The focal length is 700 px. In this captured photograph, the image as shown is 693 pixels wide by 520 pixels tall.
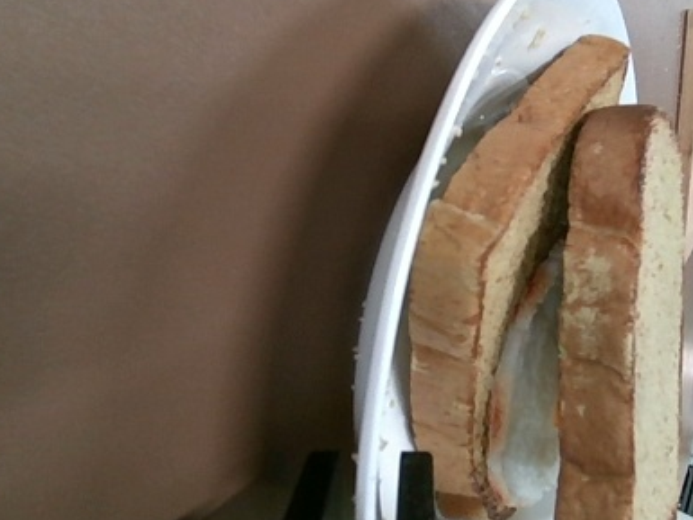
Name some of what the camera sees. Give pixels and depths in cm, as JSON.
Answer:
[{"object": "plate", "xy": [436, 132], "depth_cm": 13.6}]

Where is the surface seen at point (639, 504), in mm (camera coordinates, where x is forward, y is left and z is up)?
(172, -74, -62)

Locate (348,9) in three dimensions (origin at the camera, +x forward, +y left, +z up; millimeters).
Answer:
(155, -1, 56)

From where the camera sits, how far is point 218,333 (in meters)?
0.135

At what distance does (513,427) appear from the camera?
19.5cm

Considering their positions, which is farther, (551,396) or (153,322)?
(551,396)

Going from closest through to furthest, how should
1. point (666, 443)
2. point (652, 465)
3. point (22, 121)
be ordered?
point (22, 121) → point (652, 465) → point (666, 443)

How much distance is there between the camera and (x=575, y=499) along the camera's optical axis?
0.167 meters

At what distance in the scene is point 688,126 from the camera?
59.7 centimetres

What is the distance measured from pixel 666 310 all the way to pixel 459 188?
95mm

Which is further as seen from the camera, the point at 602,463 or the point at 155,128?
the point at 602,463

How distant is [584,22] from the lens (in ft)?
0.671

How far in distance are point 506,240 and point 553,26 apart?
0.078m

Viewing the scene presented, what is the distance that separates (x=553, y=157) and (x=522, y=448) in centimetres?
8.7

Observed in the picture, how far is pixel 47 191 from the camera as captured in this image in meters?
0.102

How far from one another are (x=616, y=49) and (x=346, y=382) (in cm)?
12.6

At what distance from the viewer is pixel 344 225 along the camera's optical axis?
16.5 cm

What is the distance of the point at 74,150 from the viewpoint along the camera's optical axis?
0.104 metres
